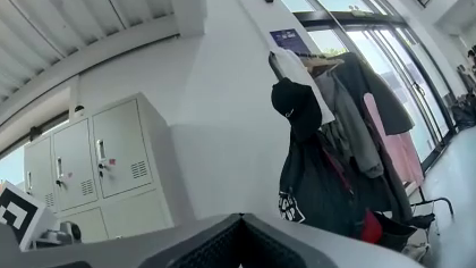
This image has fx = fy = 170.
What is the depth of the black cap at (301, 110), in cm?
58.7
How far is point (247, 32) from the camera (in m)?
1.538
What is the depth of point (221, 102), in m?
1.288
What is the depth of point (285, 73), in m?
0.769
